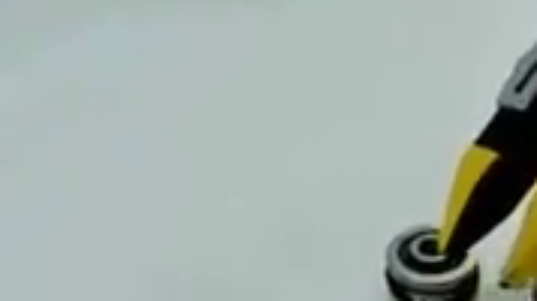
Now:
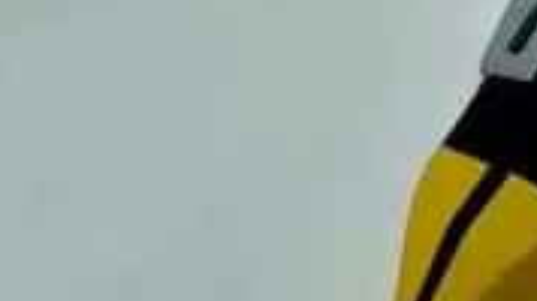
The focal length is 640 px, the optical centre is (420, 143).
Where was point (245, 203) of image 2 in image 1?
[368, 162]
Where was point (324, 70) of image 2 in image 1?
[420, 100]
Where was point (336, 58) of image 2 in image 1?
[429, 94]
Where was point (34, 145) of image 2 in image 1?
[228, 121]
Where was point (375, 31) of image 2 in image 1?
[455, 81]
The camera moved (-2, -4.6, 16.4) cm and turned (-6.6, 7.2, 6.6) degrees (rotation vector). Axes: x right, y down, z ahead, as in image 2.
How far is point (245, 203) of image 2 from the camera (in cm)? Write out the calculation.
Same point in image 1: (368, 162)
Lens distortion: small
Corrected for the turn = (368, 162) rotated by (6.6, -7.2, -6.6) degrees = (284, 99)
Disparity in y = 99 − 203 = -104 px
Pixels from centre = 99 − 143 = -44 px
Depth = (focal length × move down − pixels from centre × move ahead) ÷ disparity = (640 × (-4.6) − (-44) × 16.4) ÷ (-104) = (-2944 − (-721.6)) ÷ (-104) = -2222.4 ÷ (-104) = 21.4 cm
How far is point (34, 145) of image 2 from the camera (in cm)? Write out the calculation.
Same point in image 1: (228, 121)
Lens distortion: too large to triangulate
Depth ≈ 24.8 cm
